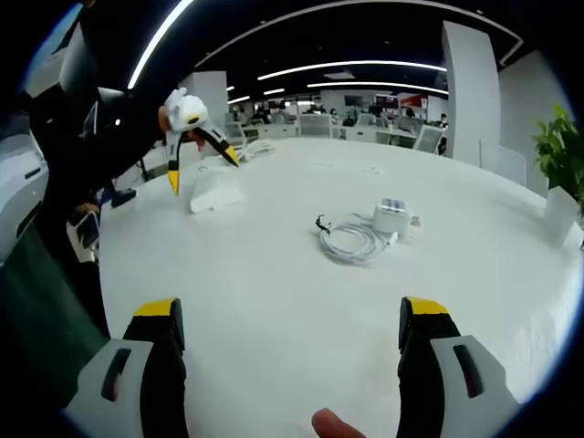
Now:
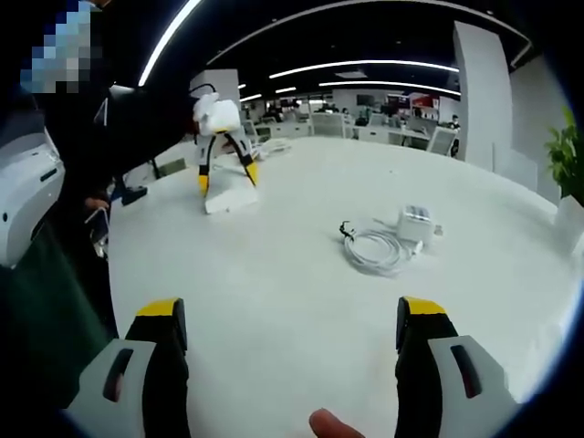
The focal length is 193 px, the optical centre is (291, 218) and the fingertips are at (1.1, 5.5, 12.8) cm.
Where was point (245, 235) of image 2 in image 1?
[228, 233]
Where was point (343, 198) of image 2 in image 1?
[323, 194]
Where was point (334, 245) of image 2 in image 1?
[311, 239]
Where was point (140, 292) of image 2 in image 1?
[133, 293]
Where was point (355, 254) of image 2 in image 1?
[330, 246]
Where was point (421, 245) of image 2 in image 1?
[396, 236]
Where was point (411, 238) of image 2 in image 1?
[387, 230]
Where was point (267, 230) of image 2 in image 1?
[249, 227]
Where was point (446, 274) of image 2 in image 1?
[423, 263]
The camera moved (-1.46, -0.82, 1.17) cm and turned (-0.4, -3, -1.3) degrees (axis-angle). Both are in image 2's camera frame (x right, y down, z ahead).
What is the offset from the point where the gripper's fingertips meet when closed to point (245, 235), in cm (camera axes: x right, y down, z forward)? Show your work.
Match in image 1: (228, 233)
Lens distortion: small
With the camera's turn undone = (228, 233) rotated by (0.4, 3, 1.3) degrees = (239, 230)
Disparity in x = 239 - 245 = -6 px, too small to triangulate
Estimated depth: about 25.1 cm
Right of the camera = (x - centre x) * depth / focal length = (245 - 291) * 25.1 / 193 = -6.0 cm
Down from the camera = (y - centre y) * depth / focal length = (235 - 218) * 25.1 / 193 = 2.2 cm
Offset = (right, down, depth) - fingertips = (-6.0, 2.2, 25.1) - (1.1, 5.5, 12.8) = (-7.1, -3.3, 12.3) cm
Would closing now pinch that exact spot? no
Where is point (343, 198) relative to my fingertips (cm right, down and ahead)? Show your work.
Match in image 1: (323, 194)
Lens distortion: small
With the camera's turn undone = (323, 194) rotated by (0.4, 3, 1.3) degrees = (334, 193)
Disparity in x = 334 - 343 = -9 px, too small to triangulate
Estimated depth: about 32.8 cm
Right of the camera: about 9.1 cm
Down from the camera: about -3.5 cm
Offset = (right, down, depth) - fingertips = (9.1, -3.5, 32.8) - (1.1, 5.5, 12.8) = (8.0, -9.0, 20.0) cm
Would closing now pinch that exact spot? no
